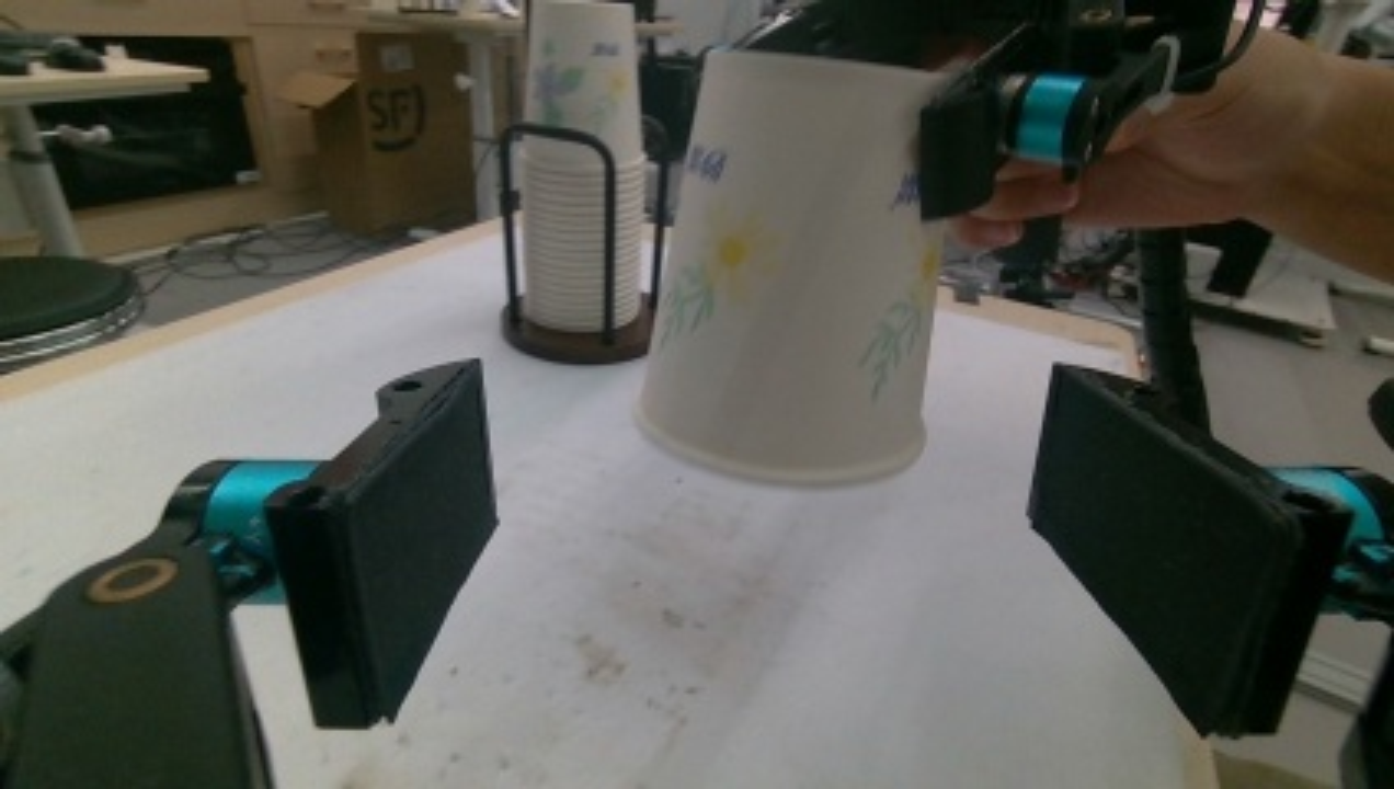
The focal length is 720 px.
* **the white paper cup at x=780, y=399 breadth:** 0.054 meters
* **approx. length of the white paper cup at x=780, y=399:** 0.078 meters
* **depth to the white paper cup at x=780, y=399:** 0.141 meters
